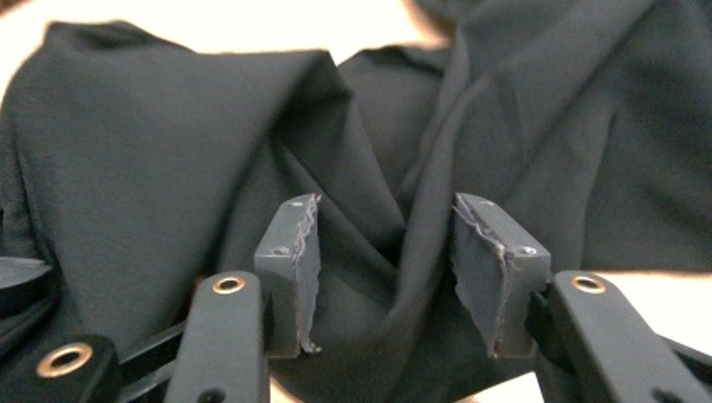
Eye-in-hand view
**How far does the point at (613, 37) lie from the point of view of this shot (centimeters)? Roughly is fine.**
roughly 17cm

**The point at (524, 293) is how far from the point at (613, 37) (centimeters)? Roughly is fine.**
roughly 16cm

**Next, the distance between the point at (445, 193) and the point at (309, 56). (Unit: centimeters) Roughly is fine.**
roughly 8cm

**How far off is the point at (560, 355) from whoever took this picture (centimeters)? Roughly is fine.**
roughly 6cm

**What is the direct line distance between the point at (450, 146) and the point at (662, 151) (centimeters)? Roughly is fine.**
roughly 11cm

